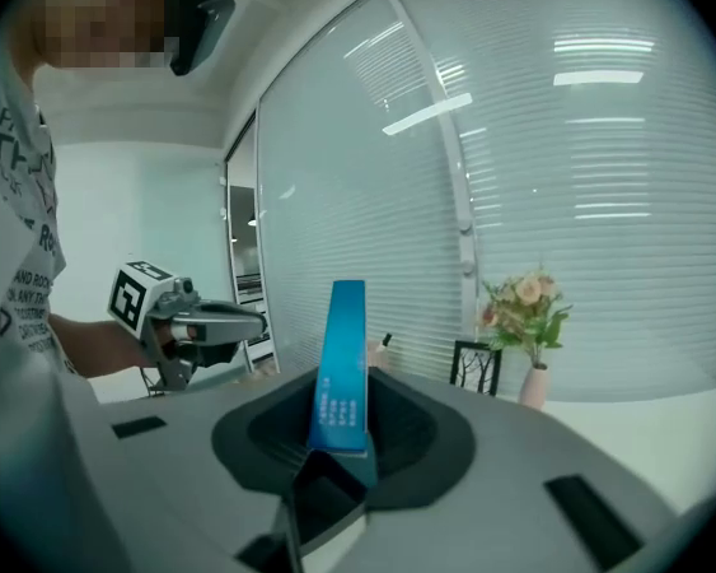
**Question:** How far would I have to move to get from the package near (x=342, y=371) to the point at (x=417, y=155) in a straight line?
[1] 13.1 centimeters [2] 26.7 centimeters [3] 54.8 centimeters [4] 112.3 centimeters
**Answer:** 3

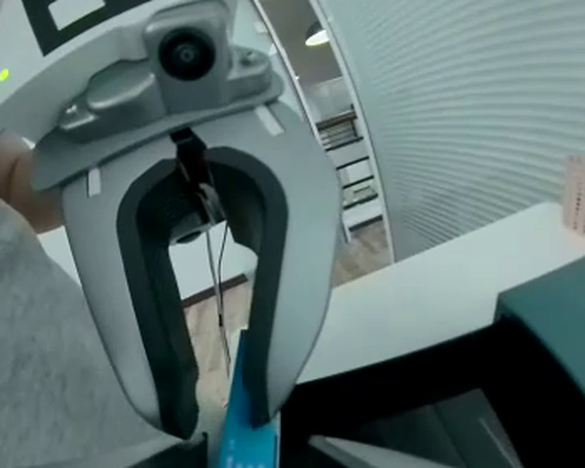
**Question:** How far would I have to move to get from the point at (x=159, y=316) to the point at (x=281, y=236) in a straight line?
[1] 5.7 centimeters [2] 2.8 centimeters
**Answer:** 1

